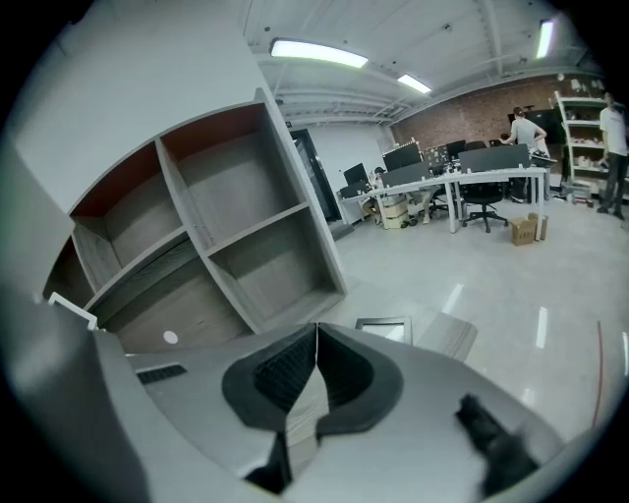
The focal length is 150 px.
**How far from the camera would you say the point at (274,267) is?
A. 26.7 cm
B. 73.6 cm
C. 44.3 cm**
C.

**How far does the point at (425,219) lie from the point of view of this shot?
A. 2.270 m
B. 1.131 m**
A.

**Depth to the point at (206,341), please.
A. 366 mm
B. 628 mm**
A.

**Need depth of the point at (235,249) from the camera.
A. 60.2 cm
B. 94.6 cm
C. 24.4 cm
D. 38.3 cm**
D.

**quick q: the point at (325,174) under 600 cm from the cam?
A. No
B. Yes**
B.

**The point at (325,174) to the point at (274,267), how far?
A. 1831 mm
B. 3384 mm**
B.

